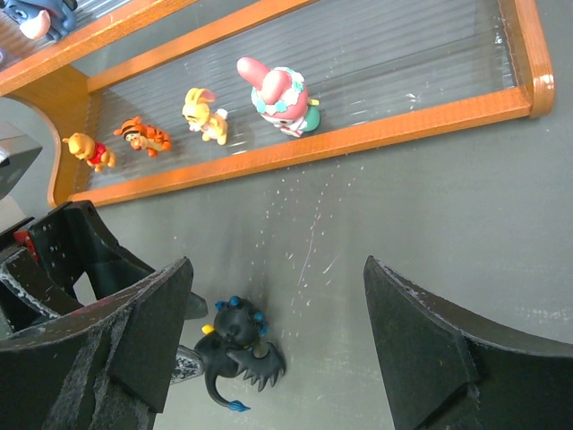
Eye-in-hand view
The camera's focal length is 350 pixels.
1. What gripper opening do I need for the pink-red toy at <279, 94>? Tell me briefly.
I'd put it at 4.1 cm.
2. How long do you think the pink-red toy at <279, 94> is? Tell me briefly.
Probably 6.6 cm.
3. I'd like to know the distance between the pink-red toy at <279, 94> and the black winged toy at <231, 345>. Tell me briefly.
Close to 18.9 cm.
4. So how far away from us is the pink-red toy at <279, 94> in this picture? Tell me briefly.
Depth: 25.0 cm.
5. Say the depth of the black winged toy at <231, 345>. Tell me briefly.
26.5 cm or so.
